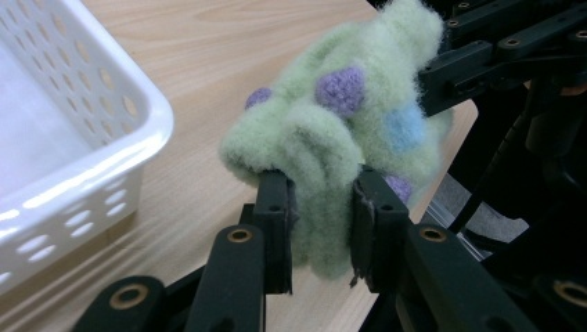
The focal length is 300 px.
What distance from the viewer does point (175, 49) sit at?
0.229 m

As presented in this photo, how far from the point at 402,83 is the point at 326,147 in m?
0.045

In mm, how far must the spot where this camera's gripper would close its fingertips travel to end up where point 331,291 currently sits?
100

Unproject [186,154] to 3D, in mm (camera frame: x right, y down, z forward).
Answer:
(-68, -8, 189)

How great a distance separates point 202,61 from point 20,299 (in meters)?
0.182

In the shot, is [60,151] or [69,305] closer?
[69,305]

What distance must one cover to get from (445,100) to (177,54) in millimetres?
190

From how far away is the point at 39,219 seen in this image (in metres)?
0.072

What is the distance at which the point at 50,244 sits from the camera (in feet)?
0.373

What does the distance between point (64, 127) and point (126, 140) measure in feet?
0.348

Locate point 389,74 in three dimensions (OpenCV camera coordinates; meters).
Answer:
(0.034, -0.033, 0.107)

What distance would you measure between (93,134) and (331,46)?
124 mm

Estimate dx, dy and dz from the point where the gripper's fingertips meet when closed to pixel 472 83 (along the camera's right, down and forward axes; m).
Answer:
(0.069, -0.044, 0.018)

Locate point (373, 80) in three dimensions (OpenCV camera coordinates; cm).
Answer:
(2.8, -3.0, 10.6)

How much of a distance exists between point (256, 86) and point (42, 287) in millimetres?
185

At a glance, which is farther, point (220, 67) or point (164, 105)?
point (220, 67)

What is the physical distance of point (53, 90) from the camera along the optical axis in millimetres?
158

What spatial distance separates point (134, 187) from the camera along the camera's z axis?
13.1 centimetres

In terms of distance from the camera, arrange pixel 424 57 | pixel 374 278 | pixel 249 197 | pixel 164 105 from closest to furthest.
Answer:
pixel 374 278
pixel 164 105
pixel 424 57
pixel 249 197

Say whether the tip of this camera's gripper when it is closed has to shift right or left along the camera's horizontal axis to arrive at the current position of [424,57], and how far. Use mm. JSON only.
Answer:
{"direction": "right", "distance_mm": 44}

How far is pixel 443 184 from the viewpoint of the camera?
150.4 cm

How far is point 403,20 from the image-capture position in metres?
0.115

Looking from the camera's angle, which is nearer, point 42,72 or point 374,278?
point 374,278

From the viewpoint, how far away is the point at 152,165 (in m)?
0.177

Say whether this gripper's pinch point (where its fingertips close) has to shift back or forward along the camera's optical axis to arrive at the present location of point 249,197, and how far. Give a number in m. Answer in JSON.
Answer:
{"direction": "forward", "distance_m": 0.080}

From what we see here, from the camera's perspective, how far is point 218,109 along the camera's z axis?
218 millimetres

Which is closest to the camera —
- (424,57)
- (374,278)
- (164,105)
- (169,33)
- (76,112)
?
(374,278)
